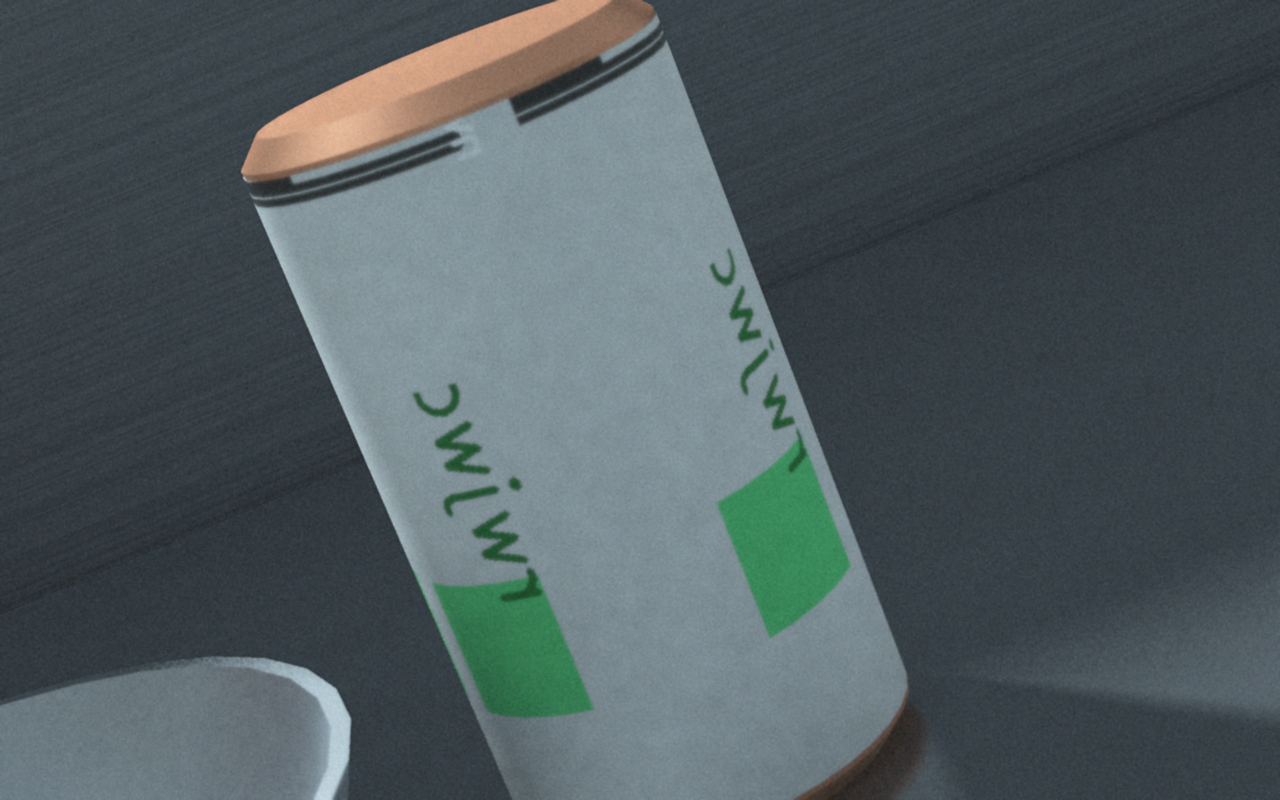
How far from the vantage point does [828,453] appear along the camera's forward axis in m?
0.522

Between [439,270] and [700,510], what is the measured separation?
2.02 inches

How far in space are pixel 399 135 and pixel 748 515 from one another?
7.5 cm

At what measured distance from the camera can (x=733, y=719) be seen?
1.160ft

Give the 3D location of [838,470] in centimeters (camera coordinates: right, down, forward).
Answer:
(4.2, 1.5, 50.9)

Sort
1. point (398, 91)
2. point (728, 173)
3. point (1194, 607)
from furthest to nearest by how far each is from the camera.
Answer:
point (728, 173), point (1194, 607), point (398, 91)

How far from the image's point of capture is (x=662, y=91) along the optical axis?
1.141ft

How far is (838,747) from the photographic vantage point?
0.362 meters

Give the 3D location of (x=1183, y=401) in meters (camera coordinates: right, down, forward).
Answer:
(0.106, 0.000, 0.470)

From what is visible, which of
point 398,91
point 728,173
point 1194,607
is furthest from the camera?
point 728,173

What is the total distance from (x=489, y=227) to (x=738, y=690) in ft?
0.255

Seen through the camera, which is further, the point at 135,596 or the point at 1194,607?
the point at 135,596

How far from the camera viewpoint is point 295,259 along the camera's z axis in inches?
13.75

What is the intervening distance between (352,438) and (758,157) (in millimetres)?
140

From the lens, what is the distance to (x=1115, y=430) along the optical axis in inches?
18.47

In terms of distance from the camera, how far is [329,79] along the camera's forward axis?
663 mm

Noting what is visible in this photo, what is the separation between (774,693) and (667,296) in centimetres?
6.1

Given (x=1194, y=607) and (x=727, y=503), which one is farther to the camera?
(x=1194, y=607)

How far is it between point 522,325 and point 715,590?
0.049m

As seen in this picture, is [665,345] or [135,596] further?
[135,596]

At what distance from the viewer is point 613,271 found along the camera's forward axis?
1.110 ft

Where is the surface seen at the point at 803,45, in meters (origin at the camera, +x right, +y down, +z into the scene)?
(0.046, -0.100, 0.684)

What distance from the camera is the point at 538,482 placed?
0.343 metres
